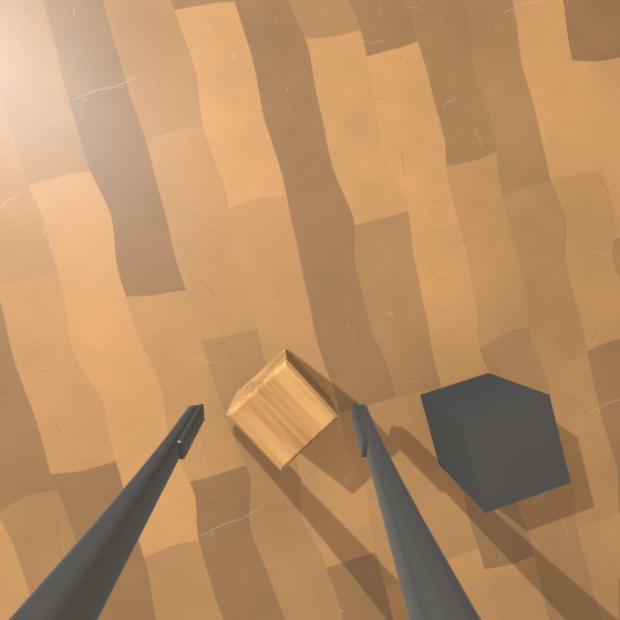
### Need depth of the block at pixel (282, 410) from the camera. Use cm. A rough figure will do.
I'd estimate 11 cm.

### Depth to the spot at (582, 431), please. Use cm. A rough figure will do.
Depth: 15 cm.

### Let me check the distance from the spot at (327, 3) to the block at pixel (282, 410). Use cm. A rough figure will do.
Just about 17 cm.

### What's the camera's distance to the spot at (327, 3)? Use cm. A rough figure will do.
About 14 cm from the camera.

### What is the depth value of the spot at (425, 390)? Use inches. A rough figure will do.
The spot at (425, 390) sits about 6 in away.

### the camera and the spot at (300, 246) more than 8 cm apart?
yep

